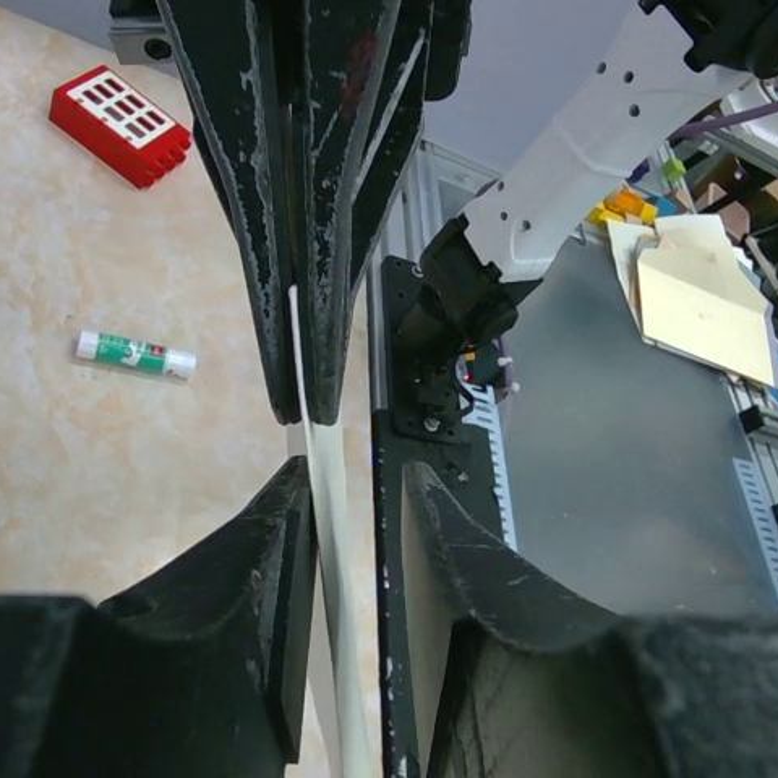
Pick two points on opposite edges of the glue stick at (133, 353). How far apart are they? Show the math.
Physical size ≈ 8.1 cm
Edges: (78, 342), (194, 367)
Size in pixels = √((194 - 78)² + (367 - 342)²) = 119 px
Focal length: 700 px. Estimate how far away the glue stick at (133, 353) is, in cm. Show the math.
Distance = focal length · physical size / size in pixels = 700 · 8.1 / 119 = 47.6 cm
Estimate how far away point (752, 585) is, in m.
0.713
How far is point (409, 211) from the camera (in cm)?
75.6
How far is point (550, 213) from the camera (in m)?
0.486
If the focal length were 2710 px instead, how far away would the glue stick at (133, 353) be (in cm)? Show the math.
Distance = focal length · physical size / size in pixels = 2710 · 8.1 / 119 = 184.5 cm
